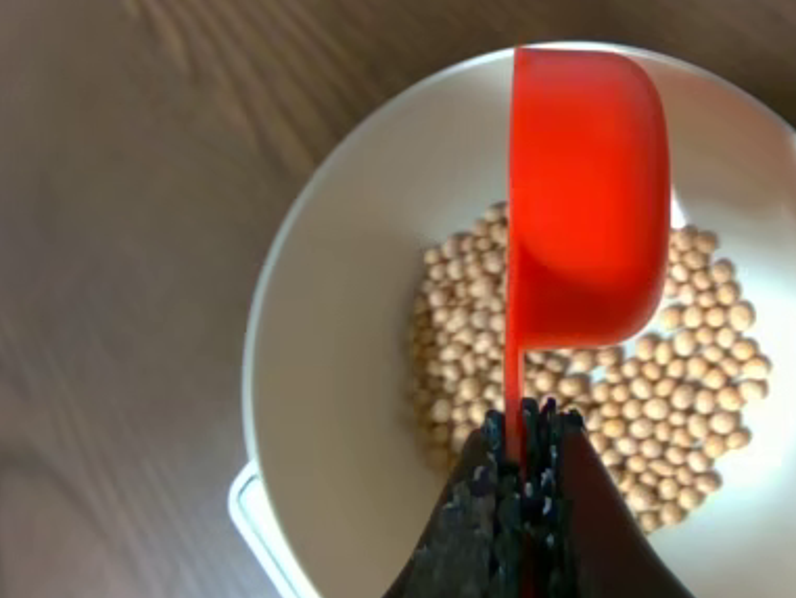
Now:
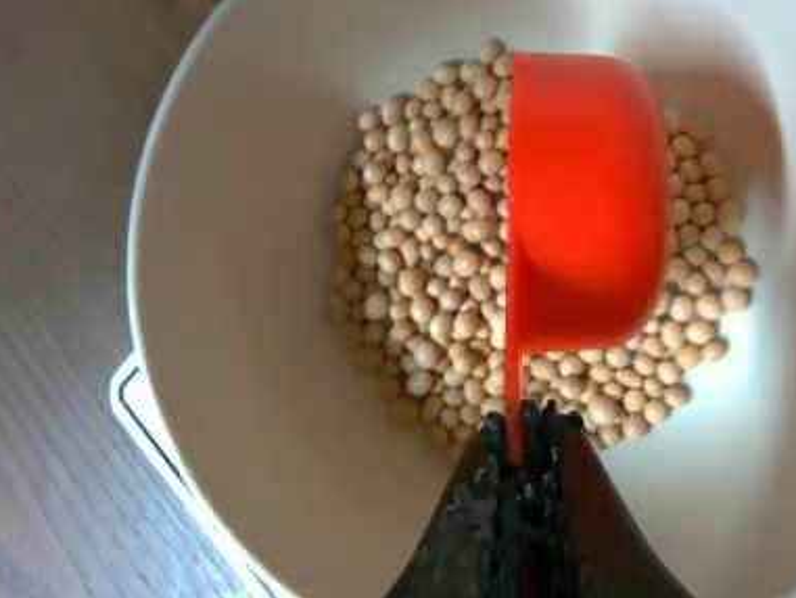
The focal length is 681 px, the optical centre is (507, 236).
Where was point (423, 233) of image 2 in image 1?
[479, 346]
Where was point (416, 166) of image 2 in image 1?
[473, 290]
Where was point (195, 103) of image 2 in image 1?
[297, 251]
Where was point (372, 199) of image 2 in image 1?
[438, 320]
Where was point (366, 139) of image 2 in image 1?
[431, 270]
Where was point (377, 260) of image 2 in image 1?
[442, 371]
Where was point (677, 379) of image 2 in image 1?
[707, 467]
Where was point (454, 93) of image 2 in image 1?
[500, 228]
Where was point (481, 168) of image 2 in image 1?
hidden
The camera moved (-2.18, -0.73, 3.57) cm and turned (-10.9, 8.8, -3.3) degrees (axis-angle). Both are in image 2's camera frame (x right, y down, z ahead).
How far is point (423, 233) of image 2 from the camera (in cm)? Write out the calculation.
Same point in image 1: (479, 346)
Lens distortion: small
Without the rotation = (479, 346) rotated by (10.9, -8.8, 3.3) degrees = (371, 211)
Parallax in x = 371 - 423 = -52 px
Pixels from centre = 371 - 507 = -136 px
Depth = (focal length · move right - pixels from centre · move ahead) / parallax = (681 · (-2.18) - (-136) · 3.57) / (-52) = (-1484.58 - (-485.52)) / (-52) = -999.06 / (-52) = 19.2 cm
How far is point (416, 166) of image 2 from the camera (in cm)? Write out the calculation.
Same point in image 1: (473, 290)
Lens distortion: small
Without the rotation = (473, 290) rotated by (10.9, -8.8, 3.3) degrees = (367, 154)
Parallax in x = 367 - 416 = -49 px
Pixels from centre = 367 - 507 = -140 px
Depth = (focal length · move right - pixels from centre · move ahead) / parallax = (681 · (-2.18) - (-140) · 3.57) / (-49) = (-1484.58 - (-499.8)) / (-49) = -984.78 / (-49) = 20.1 cm
